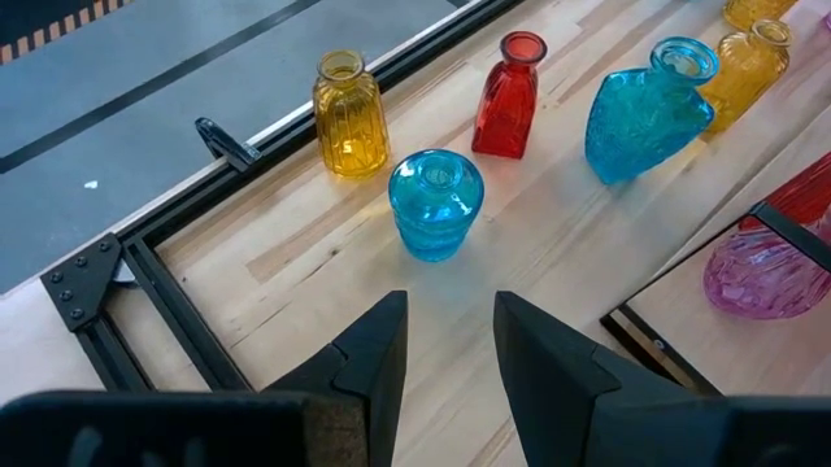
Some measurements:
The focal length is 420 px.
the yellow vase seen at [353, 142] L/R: left
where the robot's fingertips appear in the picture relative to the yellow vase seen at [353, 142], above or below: below
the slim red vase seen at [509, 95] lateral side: right
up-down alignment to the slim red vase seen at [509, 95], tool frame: 0.047 m up
